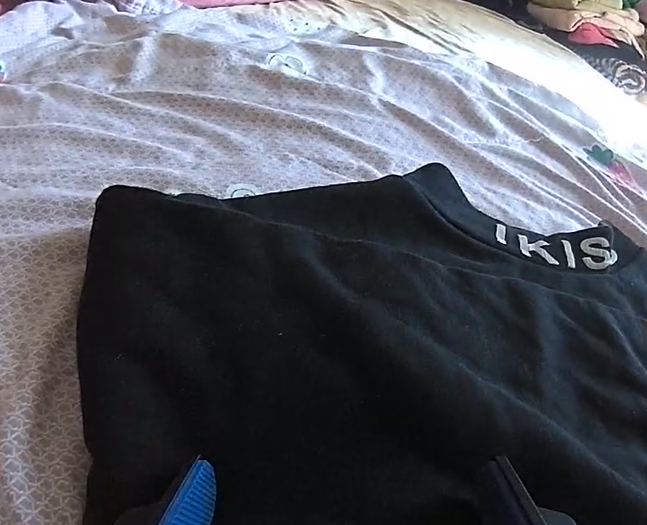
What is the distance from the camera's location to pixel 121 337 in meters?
0.130

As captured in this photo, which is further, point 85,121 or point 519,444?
point 85,121

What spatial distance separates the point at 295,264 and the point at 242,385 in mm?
45

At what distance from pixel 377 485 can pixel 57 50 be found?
46.5 cm

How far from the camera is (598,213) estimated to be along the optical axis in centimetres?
31.7

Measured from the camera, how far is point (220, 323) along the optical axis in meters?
0.137

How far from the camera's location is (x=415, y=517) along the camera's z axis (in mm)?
105

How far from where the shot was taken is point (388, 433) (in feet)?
0.393

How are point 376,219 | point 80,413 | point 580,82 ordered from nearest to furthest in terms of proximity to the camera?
point 80,413 → point 376,219 → point 580,82

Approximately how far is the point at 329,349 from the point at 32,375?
93 millimetres

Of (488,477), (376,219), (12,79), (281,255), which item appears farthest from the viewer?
(12,79)

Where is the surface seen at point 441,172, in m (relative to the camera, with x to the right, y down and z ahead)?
(0.057, -0.046, 0.234)

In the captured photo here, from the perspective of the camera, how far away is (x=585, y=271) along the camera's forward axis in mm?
226

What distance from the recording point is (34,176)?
206 mm

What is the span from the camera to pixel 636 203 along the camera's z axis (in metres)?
0.360

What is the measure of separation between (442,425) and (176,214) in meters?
0.110

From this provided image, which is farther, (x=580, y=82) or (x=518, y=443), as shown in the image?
(x=580, y=82)

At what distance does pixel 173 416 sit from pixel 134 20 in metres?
0.466

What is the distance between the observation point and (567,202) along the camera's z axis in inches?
12.29

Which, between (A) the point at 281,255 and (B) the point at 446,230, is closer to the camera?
(A) the point at 281,255

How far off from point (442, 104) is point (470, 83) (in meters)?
0.073

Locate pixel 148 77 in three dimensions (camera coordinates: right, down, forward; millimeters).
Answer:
(-122, -135, 314)

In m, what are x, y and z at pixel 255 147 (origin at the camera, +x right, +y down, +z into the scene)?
(-0.037, -0.063, 0.260)
